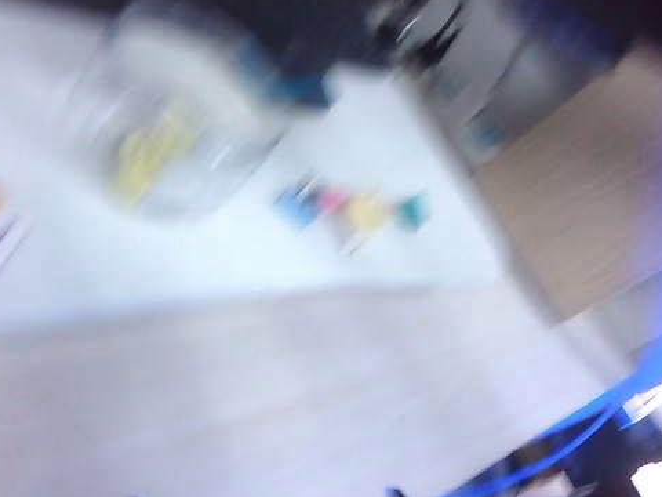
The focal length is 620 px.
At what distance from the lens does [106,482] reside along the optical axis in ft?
0.963

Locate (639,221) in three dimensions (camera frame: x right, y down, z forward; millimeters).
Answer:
(316, -27, 647)

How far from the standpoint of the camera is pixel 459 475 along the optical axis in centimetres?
46.1

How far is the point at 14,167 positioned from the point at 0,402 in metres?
0.107

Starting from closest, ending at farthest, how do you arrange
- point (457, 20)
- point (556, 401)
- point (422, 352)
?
point (422, 352) < point (556, 401) < point (457, 20)

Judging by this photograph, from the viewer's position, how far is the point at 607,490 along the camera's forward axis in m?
1.487

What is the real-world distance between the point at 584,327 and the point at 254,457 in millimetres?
542

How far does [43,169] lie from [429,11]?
687 mm

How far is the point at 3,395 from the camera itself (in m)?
0.286

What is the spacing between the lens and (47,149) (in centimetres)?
31.1

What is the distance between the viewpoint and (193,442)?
1.099 ft

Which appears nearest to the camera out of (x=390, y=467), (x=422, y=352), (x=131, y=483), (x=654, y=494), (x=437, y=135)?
(x=131, y=483)

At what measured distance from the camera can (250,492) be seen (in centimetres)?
34.0

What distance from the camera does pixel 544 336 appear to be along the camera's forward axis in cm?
68.7

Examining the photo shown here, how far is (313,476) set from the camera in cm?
37.3

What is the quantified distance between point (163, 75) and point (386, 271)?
0.656 feet

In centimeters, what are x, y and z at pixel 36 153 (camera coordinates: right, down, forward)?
(-14.3, -4.6, 30.5)

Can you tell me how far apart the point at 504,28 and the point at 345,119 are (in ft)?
1.359

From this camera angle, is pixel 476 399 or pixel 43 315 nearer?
pixel 43 315

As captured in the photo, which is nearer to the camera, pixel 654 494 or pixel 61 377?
pixel 61 377

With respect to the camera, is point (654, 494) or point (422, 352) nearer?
point (422, 352)

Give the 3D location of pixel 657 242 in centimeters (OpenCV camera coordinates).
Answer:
(33.1, -0.6, 64.0)

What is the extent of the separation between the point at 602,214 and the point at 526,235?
84 mm
